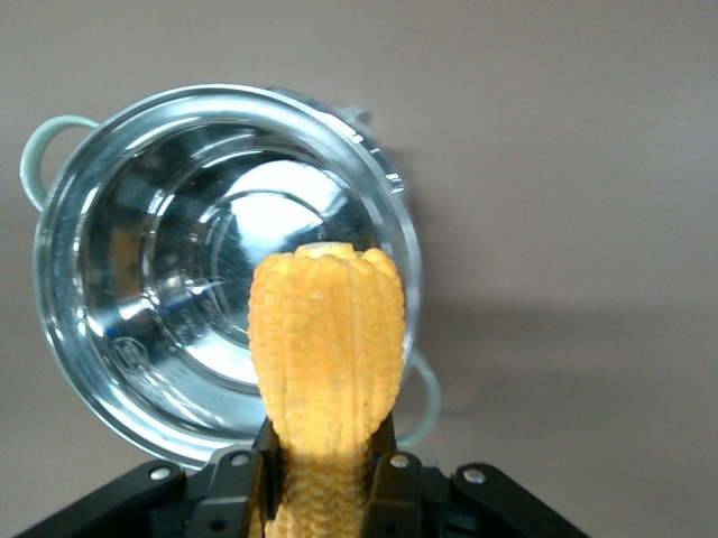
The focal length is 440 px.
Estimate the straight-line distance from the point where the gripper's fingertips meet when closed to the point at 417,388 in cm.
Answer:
24.6

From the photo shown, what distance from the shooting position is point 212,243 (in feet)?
1.151

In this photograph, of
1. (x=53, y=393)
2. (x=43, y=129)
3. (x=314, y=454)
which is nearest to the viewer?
(x=314, y=454)

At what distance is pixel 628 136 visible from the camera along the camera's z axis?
1.169 ft

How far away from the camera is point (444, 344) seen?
0.389 m

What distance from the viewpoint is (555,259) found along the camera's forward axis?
372 millimetres

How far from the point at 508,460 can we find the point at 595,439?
7.9 centimetres

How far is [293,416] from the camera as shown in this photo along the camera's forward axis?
126 millimetres

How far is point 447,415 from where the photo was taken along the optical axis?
396 mm

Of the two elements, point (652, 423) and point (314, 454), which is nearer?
point (314, 454)

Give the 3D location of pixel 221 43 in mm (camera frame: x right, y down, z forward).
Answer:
(-122, -198, 375)

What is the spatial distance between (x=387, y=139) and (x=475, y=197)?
0.296 feet

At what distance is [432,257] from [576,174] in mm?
138

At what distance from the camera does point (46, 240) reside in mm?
265

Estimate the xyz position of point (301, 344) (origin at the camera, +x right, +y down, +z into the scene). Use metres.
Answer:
(-0.017, 0.021, 0.123)

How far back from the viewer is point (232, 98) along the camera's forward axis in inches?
9.50

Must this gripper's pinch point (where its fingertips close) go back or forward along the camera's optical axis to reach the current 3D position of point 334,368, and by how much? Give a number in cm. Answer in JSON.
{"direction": "back", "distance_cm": 4.0}

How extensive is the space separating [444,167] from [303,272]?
0.276 meters

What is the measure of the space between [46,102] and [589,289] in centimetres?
51.4

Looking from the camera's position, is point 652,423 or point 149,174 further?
point 652,423

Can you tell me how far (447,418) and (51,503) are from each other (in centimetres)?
41.2

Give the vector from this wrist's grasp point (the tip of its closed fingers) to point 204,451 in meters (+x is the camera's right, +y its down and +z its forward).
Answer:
(-0.093, 0.060, 0.122)

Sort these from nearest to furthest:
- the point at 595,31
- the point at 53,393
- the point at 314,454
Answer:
the point at 314,454 < the point at 595,31 < the point at 53,393

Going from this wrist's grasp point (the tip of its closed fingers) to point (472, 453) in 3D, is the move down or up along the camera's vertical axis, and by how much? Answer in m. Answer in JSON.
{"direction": "down", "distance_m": 0.109}

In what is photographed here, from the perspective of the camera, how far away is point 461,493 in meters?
0.104

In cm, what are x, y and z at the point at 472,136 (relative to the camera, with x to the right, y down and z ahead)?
(9.4, -11.4, 36.6)
